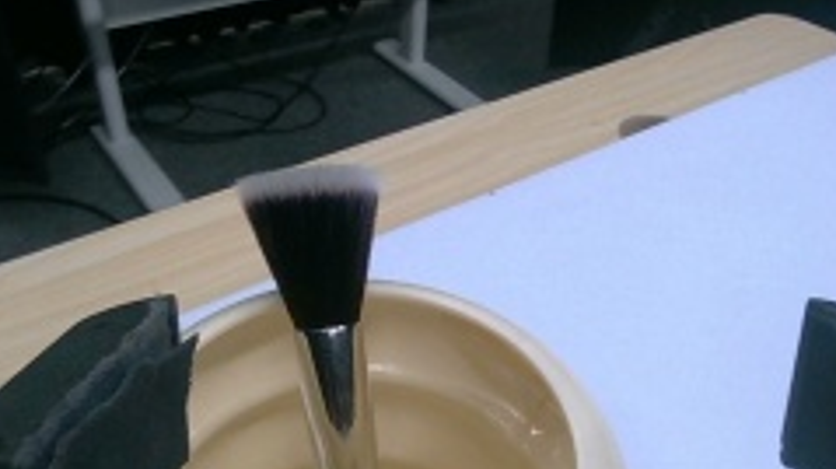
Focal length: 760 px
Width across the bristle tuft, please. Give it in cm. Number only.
2
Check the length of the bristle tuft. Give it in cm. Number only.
3
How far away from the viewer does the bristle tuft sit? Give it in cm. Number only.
15
